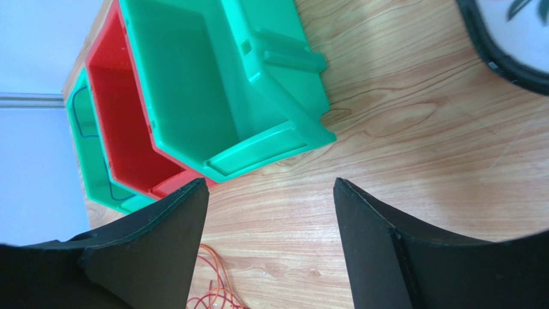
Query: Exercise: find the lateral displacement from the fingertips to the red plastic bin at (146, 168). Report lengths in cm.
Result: Laterally, the red plastic bin at (146, 168) lies away from the gripper tips by 14.2 centimetres left.
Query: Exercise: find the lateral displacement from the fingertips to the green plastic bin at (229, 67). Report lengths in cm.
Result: Laterally, the green plastic bin at (229, 67) lies away from the gripper tips by 3.9 centimetres left.
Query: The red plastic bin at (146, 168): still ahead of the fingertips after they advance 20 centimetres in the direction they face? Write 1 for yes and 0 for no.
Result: 0
